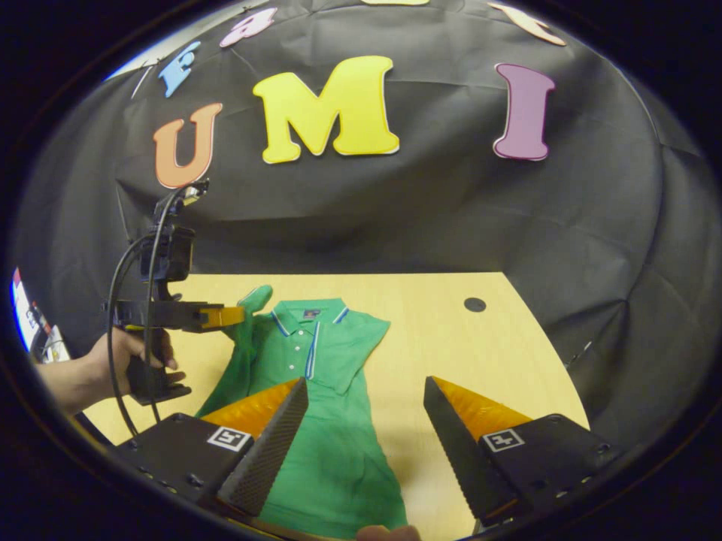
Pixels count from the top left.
- I want to know how far the green shirt at x=327, y=421 is from the camera.
- 29cm.
- I want to know how far the wooden table at x=426, y=330 is from the camera.
- 46cm.
- I want to know how far point x=304, y=131 is from the camera.
- 47cm.
- I want to know how far point x=383, y=312 is from the camera.
- 51cm.
- I want to know how far point x=436, y=403 is from the camera.
- 12cm.
- I want to know how far point x=328, y=338 is from the camera.
- 44cm.
- how much behind point x=389, y=126 is point x=301, y=296
- 14cm.
- How far off is the wooden table at x=426, y=330 from the green shirt at x=327, y=421?
- 27cm.
